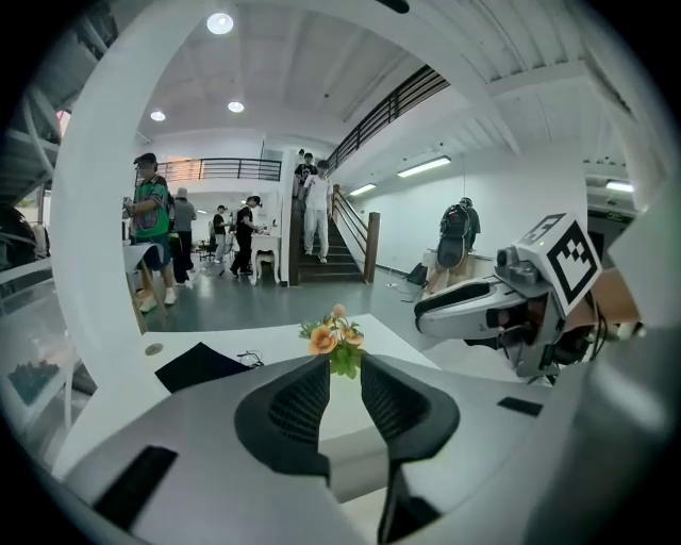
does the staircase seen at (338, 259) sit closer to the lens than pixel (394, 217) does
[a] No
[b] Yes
b
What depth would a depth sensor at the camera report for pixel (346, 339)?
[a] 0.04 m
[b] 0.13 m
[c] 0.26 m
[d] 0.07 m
c
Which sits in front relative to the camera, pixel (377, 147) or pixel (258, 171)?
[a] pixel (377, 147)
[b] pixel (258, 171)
a
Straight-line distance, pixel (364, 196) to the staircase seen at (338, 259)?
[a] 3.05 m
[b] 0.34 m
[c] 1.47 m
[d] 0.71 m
a
